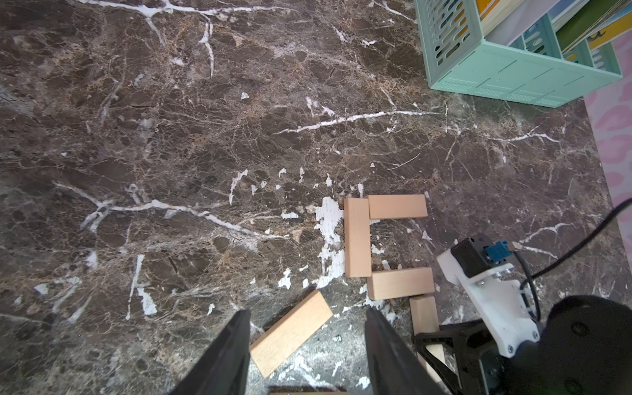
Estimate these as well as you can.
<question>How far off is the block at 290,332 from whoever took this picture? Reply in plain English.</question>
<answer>About 9.0 inches.</answer>
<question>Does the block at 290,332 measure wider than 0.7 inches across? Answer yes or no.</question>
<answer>yes</answer>
